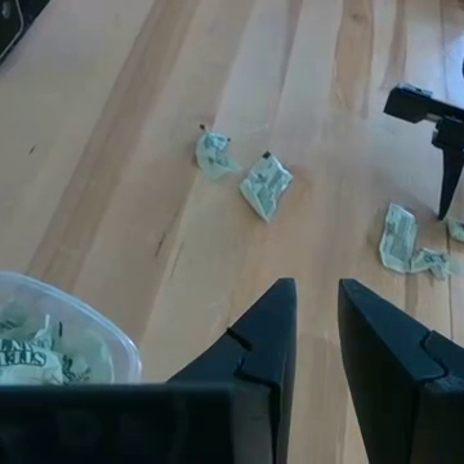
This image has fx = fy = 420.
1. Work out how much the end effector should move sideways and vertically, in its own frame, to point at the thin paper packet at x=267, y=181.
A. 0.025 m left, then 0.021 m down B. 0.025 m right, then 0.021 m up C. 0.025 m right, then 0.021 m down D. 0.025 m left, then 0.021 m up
A
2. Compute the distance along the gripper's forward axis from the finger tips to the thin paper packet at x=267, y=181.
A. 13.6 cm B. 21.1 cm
B
